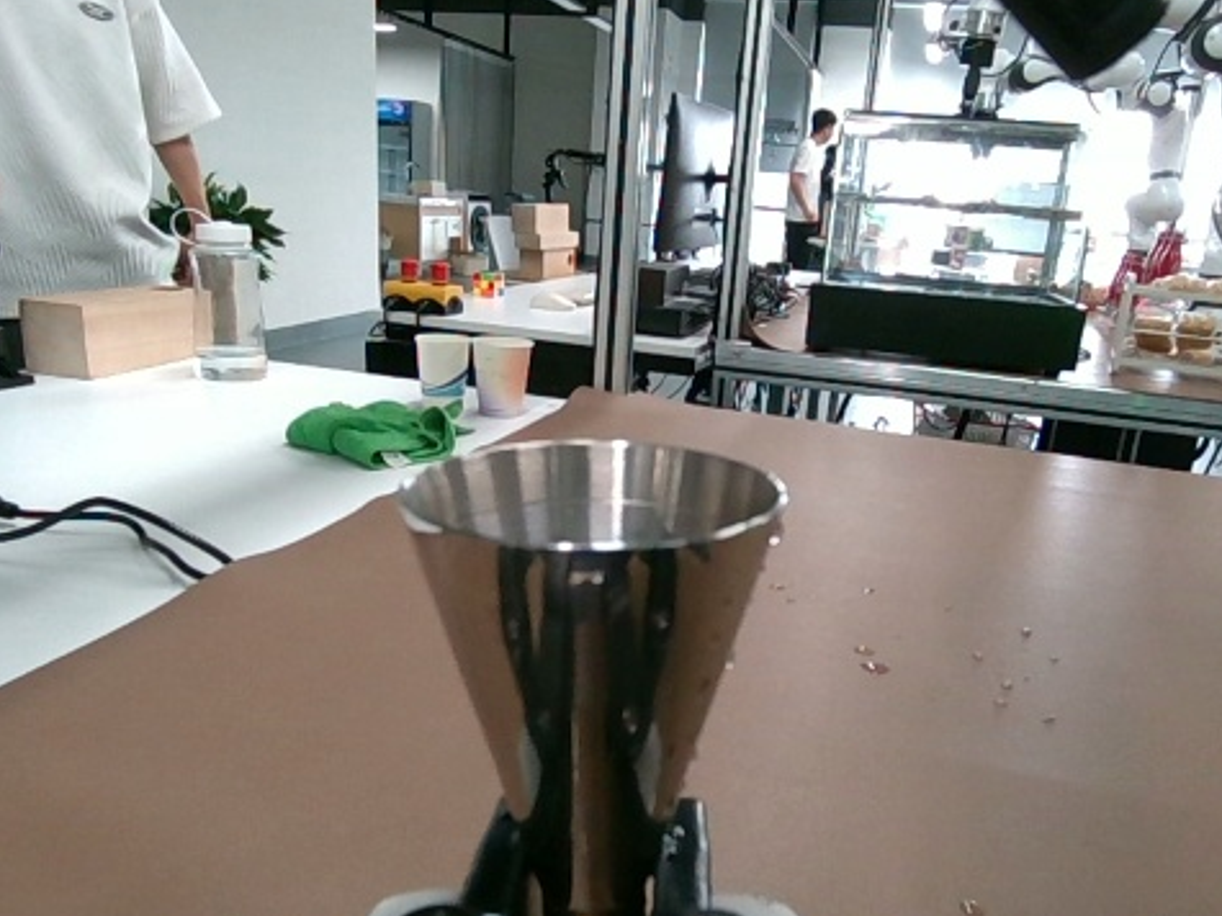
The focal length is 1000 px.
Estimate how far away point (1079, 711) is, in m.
0.565
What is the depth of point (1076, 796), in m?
0.480
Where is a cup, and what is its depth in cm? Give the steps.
Location: (502, 358)
Edge pixels: (502, 338), (502, 415)
Size in the image = 415 − 338 = 77 px
Physical size ≈ 9.2 cm
Distance = focal length × physical size ÷ size in the image = 1000 × 9.2 ÷ 77 = 119.5 cm
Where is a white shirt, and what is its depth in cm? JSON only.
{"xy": [32, 39], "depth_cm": 143.7}
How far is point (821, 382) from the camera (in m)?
1.815
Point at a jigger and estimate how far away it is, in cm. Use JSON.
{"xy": [592, 567], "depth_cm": 10.8}
